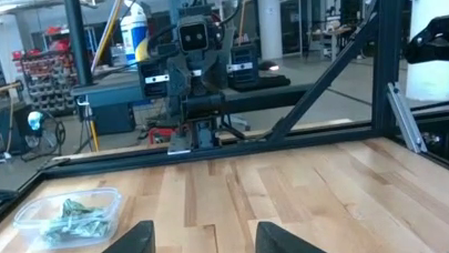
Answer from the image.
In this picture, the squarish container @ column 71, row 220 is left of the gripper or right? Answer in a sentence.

To line up with the squarish container @ column 71, row 220, the gripper must shift left.

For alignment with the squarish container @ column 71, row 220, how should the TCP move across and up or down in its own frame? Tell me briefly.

It's 144 millimetres to the left and 160 millimetres down.

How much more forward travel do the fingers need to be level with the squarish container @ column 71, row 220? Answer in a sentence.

In the gripper's forward direction, the gap from the tips to the squarish container @ column 71, row 220 measures 320 millimetres.

